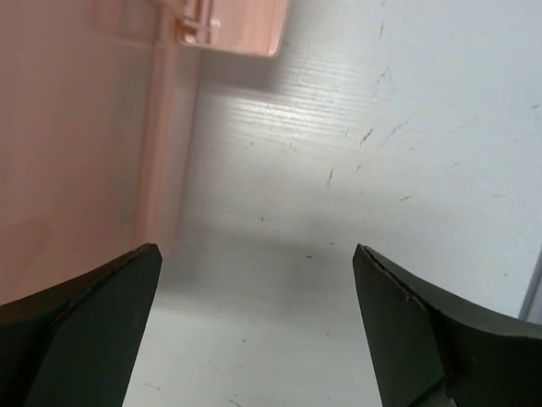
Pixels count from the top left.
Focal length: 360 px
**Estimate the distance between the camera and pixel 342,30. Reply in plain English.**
The camera is separated from pixel 342,30 by 273 millimeters.

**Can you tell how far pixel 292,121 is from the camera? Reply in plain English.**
The estimated depth of pixel 292,121 from the camera is 286 millimeters.

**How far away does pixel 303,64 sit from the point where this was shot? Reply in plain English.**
The distance between the camera and pixel 303,64 comes out to 278 millimeters.

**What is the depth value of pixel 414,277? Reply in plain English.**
The photo places pixel 414,277 at a depth of 108 millimeters.

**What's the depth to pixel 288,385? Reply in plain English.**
From where the picture was taken, pixel 288,385 is about 332 millimeters away.

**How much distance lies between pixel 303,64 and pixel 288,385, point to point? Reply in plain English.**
The distance separating pixel 303,64 and pixel 288,385 is roughly 281 millimeters.

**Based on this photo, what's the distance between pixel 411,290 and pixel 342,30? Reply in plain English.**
Measured point to point, pixel 411,290 and pixel 342,30 are 234 millimeters apart.

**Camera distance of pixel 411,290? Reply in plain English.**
In camera coordinates, pixel 411,290 has a depth of 96 millimeters.

